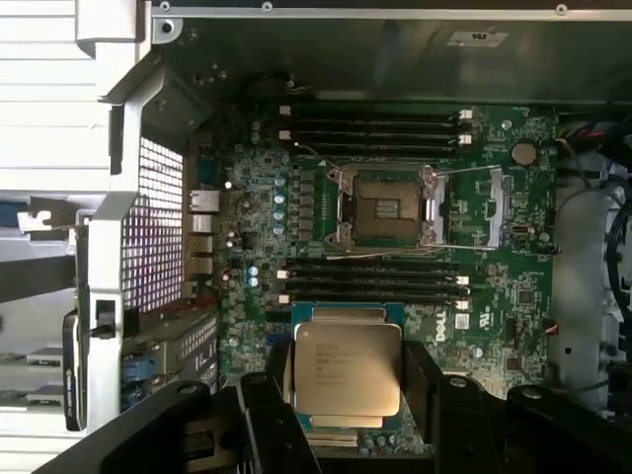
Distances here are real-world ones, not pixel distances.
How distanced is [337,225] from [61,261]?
0.825 ft

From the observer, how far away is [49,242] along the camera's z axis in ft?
1.19

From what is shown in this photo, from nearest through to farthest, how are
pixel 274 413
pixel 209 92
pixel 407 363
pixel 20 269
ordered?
1. pixel 274 413
2. pixel 407 363
3. pixel 209 92
4. pixel 20 269

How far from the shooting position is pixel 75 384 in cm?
28.9

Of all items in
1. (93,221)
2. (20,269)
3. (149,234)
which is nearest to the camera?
(93,221)

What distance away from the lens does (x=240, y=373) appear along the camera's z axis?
13.52 inches

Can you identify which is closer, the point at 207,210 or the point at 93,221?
the point at 93,221

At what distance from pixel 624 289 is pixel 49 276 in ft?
1.51

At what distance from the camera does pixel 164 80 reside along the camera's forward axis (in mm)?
207

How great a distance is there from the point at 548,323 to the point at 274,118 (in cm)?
29.2

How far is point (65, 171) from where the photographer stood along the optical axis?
36.6 cm

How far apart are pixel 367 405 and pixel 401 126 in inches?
10.00

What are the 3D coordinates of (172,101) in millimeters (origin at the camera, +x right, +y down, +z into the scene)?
(-86, -85, 233)

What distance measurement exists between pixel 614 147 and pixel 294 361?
344mm

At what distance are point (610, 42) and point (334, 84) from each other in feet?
0.57

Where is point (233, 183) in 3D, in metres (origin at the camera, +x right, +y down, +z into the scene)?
(-0.071, -0.051, 0.341)

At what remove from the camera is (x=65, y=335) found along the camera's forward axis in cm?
28.7

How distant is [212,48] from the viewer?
228 millimetres

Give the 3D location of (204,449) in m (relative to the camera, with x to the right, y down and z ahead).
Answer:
(-0.027, 0.051, 0.094)

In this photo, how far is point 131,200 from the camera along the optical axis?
0.661 feet

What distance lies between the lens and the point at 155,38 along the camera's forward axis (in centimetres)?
19.0

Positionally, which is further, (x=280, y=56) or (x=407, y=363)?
(x=280, y=56)

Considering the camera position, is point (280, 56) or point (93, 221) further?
point (280, 56)
